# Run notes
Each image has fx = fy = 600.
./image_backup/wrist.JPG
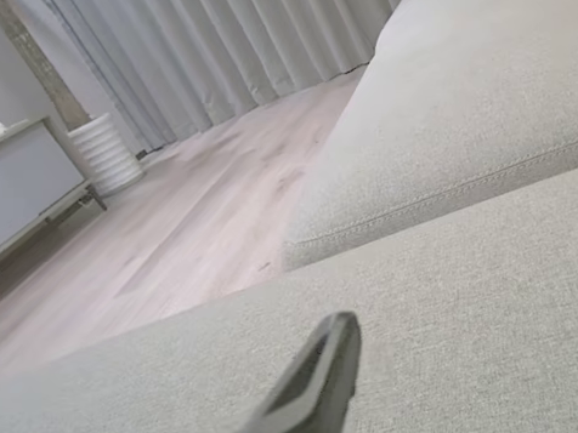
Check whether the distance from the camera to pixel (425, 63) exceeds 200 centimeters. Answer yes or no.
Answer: no
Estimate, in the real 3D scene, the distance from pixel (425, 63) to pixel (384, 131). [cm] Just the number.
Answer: 26.3
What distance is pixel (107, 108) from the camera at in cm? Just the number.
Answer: 413.6
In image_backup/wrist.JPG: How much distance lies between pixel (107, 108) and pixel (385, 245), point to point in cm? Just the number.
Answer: 391.6
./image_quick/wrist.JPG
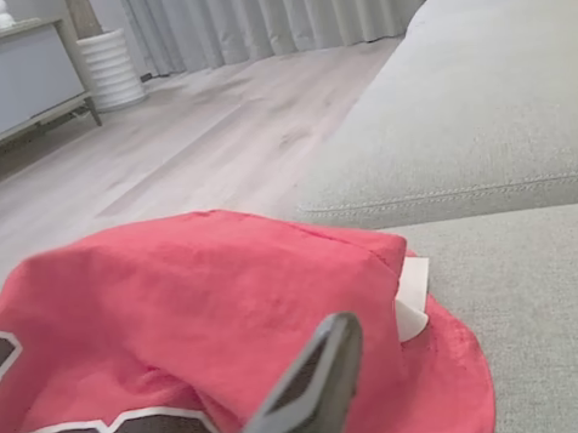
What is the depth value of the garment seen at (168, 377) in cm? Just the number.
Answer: 22.5
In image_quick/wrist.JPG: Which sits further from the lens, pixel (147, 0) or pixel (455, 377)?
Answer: pixel (147, 0)
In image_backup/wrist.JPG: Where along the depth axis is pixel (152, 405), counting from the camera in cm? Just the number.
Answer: 37.3
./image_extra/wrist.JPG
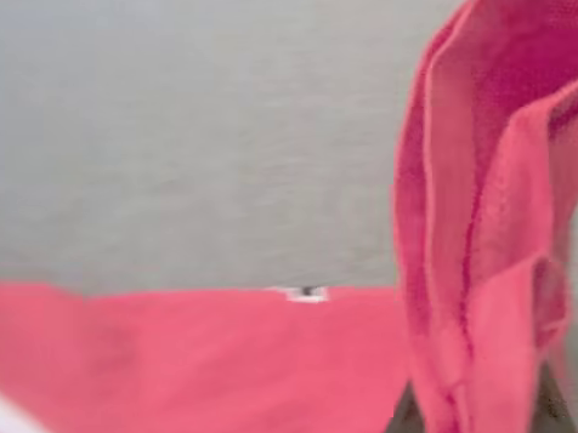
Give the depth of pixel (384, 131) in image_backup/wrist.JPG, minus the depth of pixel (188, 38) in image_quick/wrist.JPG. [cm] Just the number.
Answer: -338.9
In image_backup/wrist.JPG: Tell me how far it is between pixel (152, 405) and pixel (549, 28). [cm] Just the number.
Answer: 70.8
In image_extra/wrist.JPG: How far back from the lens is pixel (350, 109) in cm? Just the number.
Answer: 29.6
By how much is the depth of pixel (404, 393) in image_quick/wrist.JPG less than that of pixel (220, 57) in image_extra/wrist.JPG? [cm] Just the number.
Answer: 9.3
